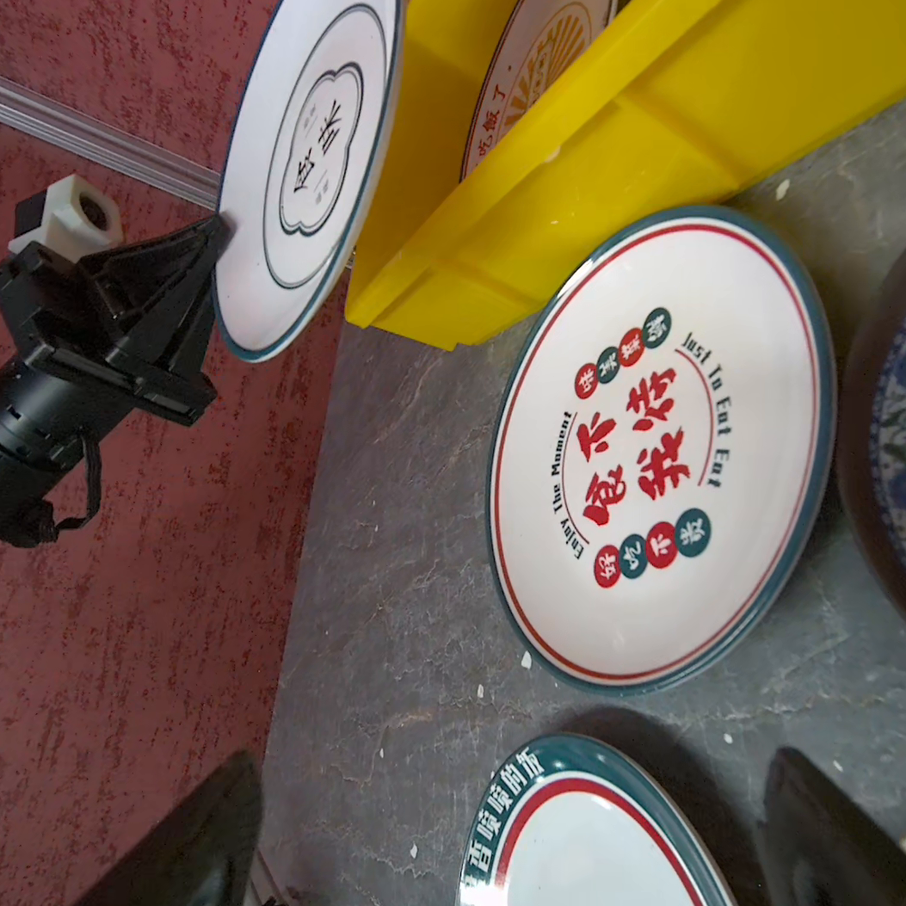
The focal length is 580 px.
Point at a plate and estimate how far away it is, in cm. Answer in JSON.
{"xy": [660, 456], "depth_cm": 25.5}
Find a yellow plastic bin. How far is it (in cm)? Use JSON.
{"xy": [751, 54], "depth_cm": 18.8}
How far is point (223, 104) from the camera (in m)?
0.665
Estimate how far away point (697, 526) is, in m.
0.231
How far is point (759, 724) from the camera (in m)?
0.200
